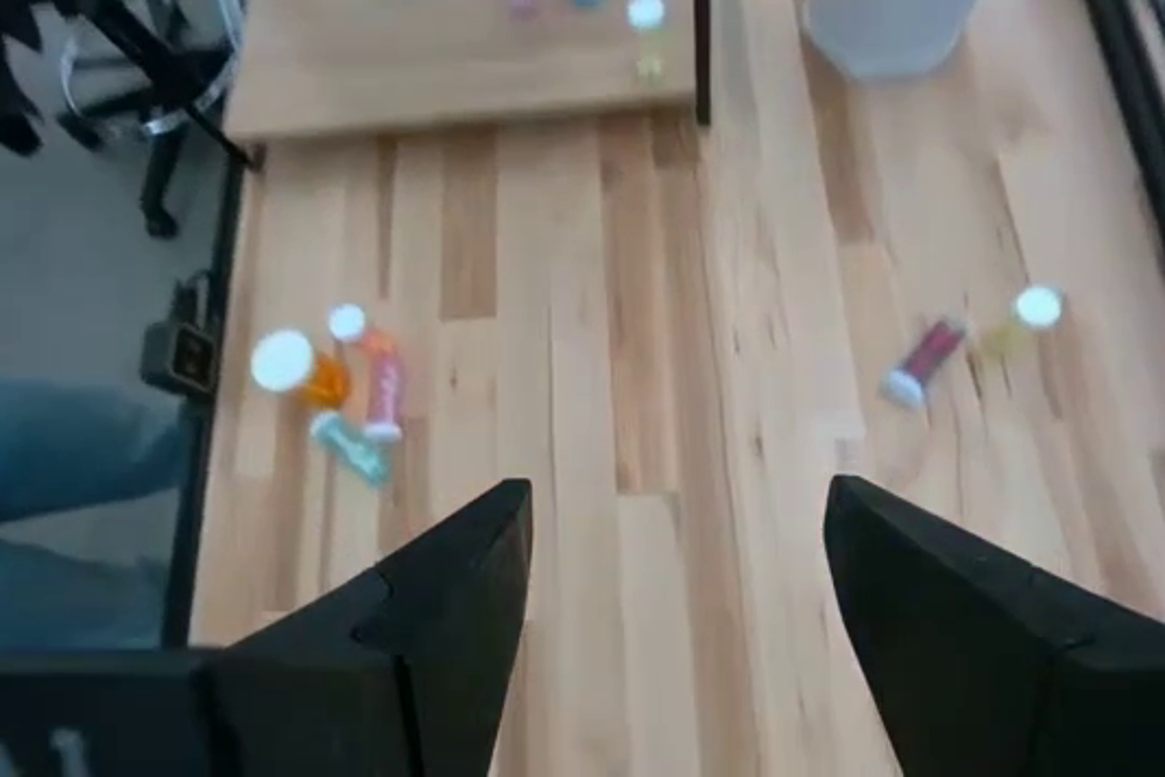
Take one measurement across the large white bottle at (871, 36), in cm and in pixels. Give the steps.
Physical span ~ 11.1 cm
Opposite edges: (810, 36), (958, 36)
Span in the image = 958 - 810 = 148 px
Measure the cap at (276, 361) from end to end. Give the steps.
Physical span ~ 4.5 cm
Opposite edges: (251, 361), (313, 361)
Span in the image = 313 - 251 = 62 px
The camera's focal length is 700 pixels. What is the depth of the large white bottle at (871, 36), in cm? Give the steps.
Distance = focal length * physical span / span in the image = 700 * 11.1 / 148 = 52.5 cm
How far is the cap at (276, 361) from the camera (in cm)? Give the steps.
Distance = focal length * physical span / span in the image = 700 * 4.5 / 62 = 50.8 cm
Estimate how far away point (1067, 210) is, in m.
0.515
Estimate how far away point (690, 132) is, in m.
0.577
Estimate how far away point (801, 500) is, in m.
0.480
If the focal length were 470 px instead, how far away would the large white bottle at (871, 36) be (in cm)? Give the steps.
Distance = focal length * physical span / span in the image = 470 * 11.1 / 148 = 35.2 cm
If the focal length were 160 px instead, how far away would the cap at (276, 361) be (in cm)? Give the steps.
Distance = focal length * physical span / span in the image = 160 * 4.5 / 62 = 11.6 cm
